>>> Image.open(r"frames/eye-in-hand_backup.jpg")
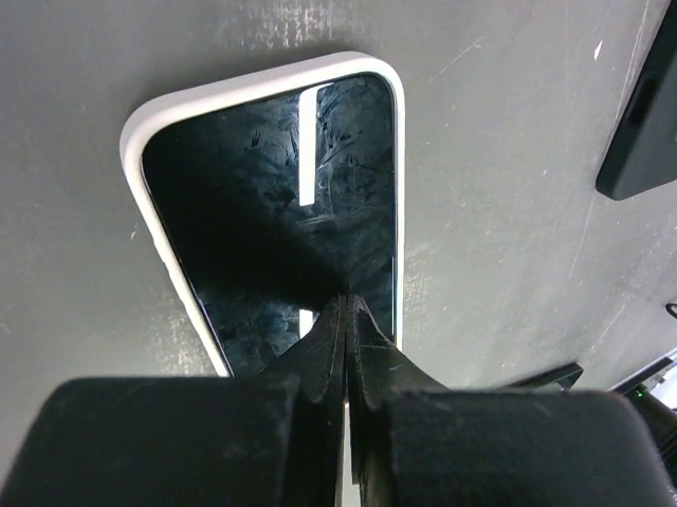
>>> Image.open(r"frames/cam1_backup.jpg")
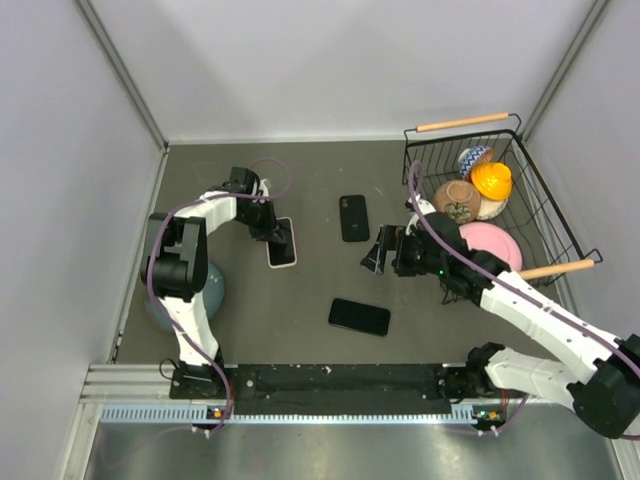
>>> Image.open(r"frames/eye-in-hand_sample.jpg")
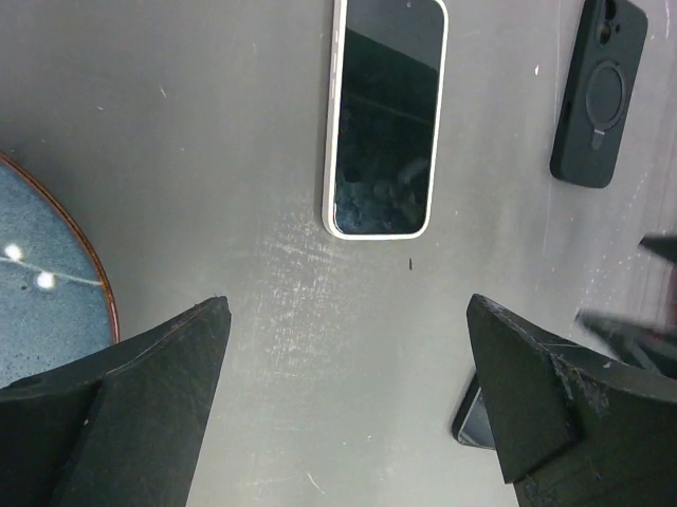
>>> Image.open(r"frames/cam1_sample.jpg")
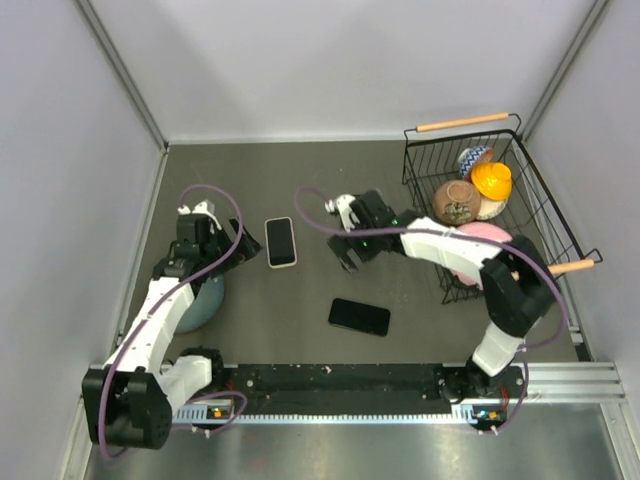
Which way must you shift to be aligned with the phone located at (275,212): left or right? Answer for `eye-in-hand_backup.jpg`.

left

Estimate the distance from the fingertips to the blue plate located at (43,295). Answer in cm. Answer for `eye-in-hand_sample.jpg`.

~14.0 centimeters

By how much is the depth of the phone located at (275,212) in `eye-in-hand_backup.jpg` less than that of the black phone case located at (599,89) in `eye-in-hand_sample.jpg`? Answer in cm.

22.2 centimeters

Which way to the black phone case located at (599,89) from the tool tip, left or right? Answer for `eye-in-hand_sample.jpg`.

right

